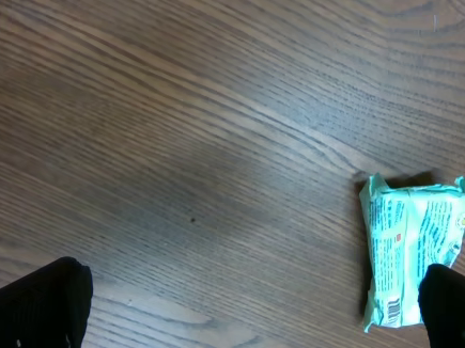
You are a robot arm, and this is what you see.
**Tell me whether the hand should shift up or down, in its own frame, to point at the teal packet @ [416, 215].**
down

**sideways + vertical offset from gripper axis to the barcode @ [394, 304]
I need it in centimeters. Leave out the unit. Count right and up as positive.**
10.4, -13.5

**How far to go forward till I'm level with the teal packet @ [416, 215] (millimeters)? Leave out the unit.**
126

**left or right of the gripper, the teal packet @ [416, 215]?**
right

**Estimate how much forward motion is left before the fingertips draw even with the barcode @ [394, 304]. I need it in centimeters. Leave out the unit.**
10.7

